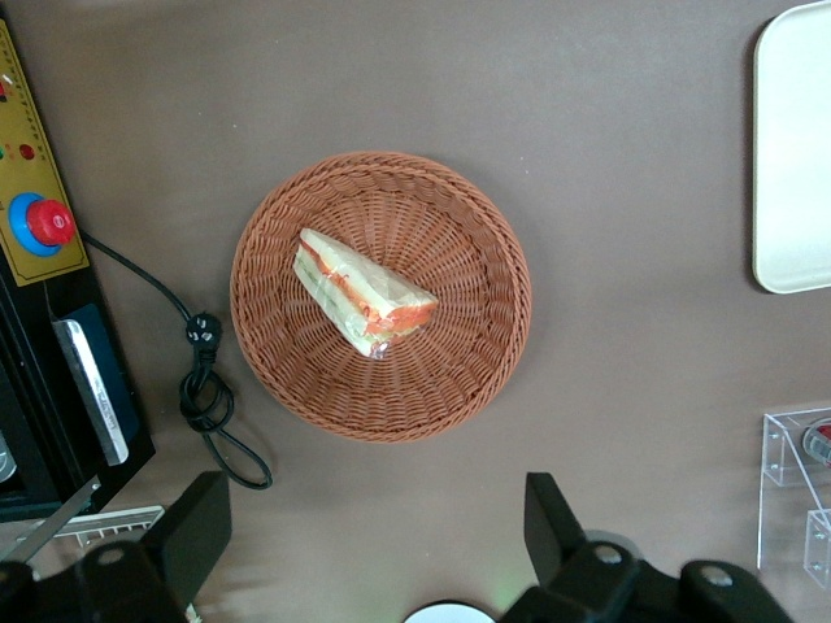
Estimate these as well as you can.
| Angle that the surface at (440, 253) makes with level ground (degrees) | 5 |
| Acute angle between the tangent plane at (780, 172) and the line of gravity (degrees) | 88 |
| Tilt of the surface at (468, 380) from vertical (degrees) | 37 |
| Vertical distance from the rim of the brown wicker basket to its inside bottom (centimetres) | 4.1 |
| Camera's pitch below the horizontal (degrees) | 74 |
